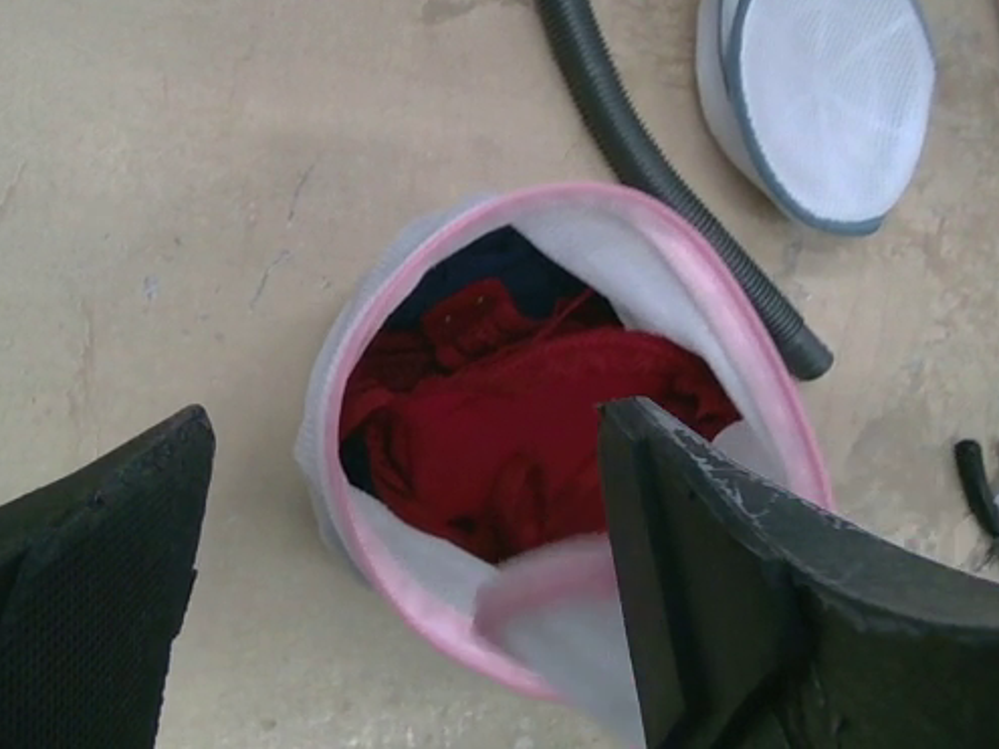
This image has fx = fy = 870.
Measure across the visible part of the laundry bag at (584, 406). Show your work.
Physical span ≈ 14.7 cm
Endpoints: (408, 625), (711, 250)
Span in the image = √((711 − 408)² + (625 − 250)²) = 482 px
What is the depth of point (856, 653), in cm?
6.5
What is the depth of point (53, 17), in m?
0.33
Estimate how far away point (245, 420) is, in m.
0.34
